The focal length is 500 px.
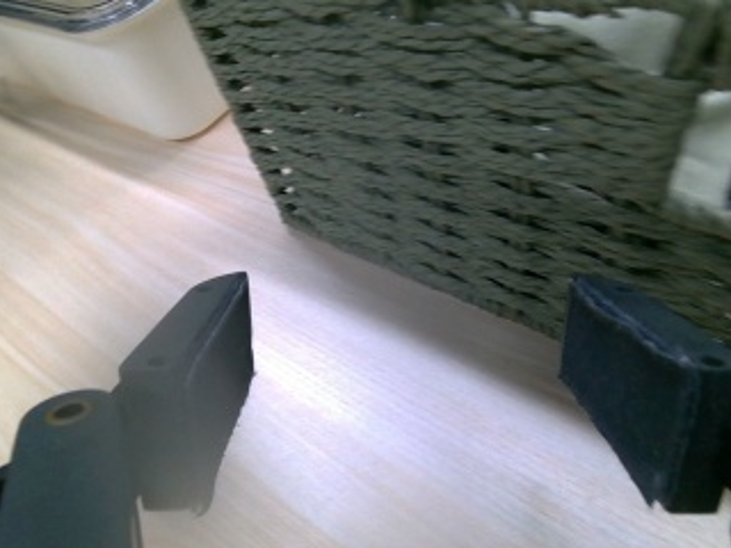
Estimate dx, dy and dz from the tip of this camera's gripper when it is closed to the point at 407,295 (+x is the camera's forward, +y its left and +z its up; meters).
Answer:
(0.084, -0.009, -0.002)

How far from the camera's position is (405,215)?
0.17 metres

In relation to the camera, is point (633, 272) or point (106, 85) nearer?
point (633, 272)

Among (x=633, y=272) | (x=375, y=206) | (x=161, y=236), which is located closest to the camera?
(x=633, y=272)

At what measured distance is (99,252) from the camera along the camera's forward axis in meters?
0.25

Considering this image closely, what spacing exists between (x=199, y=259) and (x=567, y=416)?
6.74 inches

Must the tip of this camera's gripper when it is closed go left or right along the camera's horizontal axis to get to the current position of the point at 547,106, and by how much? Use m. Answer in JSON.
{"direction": "right", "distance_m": 0.032}

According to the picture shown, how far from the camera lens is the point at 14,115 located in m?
0.37

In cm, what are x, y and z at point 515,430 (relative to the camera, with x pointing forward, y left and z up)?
(15.7, -4.7, -5.0)

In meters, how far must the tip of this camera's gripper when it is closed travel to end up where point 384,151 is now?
0.06

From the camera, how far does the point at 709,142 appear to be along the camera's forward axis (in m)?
0.16

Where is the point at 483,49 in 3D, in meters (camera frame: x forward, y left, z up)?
(0.108, -0.026, 0.049)

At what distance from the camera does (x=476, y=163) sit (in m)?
0.13

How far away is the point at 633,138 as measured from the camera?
10.3 cm

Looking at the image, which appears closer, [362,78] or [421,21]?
[421,21]

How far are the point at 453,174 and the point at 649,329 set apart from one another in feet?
0.26

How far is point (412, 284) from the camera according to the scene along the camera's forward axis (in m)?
0.20

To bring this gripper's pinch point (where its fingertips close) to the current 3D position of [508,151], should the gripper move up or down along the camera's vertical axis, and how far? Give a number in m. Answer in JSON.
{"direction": "up", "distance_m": 0.037}

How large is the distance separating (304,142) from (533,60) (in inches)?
3.59

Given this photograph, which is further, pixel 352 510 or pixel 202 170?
pixel 202 170

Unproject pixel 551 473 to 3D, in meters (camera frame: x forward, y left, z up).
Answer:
(0.148, -0.055, -0.060)

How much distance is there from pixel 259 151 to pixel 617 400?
160mm

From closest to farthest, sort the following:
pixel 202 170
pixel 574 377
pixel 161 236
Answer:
pixel 574 377 → pixel 161 236 → pixel 202 170

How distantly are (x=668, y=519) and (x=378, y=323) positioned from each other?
0.11m

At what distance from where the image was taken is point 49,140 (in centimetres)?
33.6

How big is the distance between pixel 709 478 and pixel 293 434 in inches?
5.07

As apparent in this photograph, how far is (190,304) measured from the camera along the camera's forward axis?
3.41 inches
